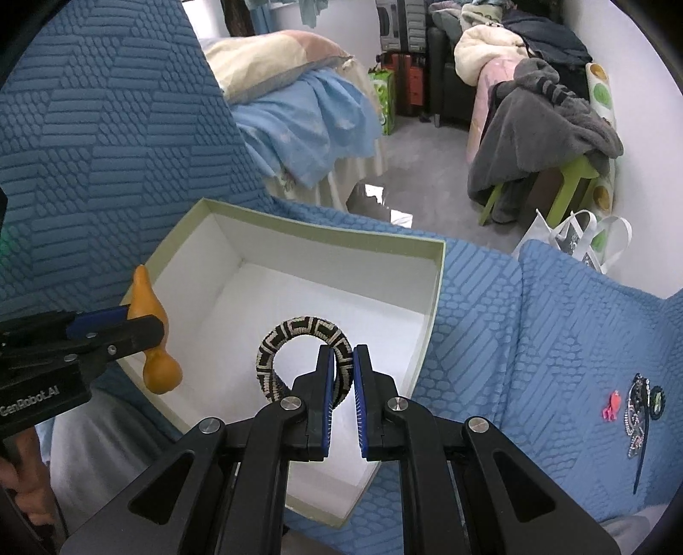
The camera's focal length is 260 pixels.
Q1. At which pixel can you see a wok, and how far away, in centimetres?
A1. Not found.

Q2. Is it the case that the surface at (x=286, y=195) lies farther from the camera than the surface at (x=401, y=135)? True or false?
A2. False.

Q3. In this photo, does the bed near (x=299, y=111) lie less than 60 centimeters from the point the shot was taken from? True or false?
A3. True.

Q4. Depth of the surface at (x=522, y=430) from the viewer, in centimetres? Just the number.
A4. 17.0

